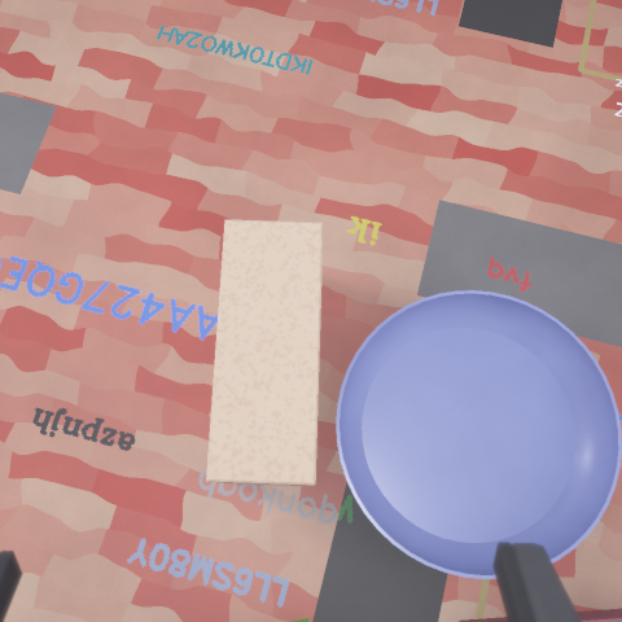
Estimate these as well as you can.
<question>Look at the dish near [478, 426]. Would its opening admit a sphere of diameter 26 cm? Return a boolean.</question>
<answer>False</answer>
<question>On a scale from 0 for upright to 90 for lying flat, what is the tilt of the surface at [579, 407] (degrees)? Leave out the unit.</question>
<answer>48</answer>
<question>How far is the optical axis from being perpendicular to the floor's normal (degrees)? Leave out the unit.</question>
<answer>75</answer>
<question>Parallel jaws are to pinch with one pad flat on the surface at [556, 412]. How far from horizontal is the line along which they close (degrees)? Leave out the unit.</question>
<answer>90</answer>
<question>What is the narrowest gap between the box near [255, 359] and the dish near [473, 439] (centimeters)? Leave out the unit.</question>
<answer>1</answer>
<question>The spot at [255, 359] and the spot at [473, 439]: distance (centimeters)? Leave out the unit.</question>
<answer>13</answer>
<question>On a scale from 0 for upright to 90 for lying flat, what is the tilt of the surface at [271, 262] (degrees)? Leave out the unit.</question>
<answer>90</answer>
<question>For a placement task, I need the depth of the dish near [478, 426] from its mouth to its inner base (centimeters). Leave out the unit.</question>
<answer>2</answer>
